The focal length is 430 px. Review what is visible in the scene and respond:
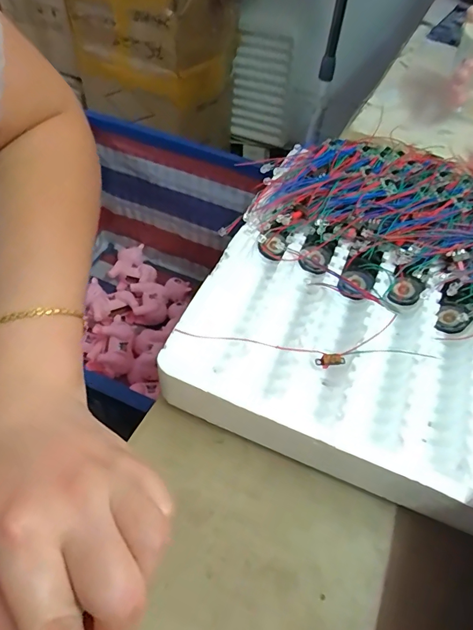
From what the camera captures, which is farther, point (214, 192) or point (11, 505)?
point (214, 192)

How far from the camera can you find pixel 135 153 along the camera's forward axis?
1.081 metres

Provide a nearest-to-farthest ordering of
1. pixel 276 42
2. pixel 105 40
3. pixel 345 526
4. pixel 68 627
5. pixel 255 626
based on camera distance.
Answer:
pixel 68 627 → pixel 255 626 → pixel 345 526 → pixel 105 40 → pixel 276 42

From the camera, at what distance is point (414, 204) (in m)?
0.319

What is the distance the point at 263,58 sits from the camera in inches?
59.17

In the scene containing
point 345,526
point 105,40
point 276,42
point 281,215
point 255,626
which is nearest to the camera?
point 255,626

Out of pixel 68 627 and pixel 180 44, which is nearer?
pixel 68 627

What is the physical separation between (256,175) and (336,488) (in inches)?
32.52

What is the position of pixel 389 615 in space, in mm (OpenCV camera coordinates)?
(74, 146, 209)

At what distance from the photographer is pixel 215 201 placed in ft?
3.471

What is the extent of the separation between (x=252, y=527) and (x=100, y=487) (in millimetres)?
94

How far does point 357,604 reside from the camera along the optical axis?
21.0cm

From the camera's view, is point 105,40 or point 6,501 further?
point 105,40

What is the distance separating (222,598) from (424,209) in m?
0.281

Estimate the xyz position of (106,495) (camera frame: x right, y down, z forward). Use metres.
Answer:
(-0.051, 0.071, 0.169)

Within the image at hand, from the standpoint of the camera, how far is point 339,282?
0.309 metres

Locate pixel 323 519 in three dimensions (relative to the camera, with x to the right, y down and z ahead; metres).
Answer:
(0.047, 0.110, 0.231)

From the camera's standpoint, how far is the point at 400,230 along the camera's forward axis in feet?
1.012

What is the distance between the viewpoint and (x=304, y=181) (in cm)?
32.6

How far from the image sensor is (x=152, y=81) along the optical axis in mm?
1272

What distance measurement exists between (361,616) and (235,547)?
0.068 meters

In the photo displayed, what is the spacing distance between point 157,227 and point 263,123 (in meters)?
0.696

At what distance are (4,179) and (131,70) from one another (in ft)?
4.045
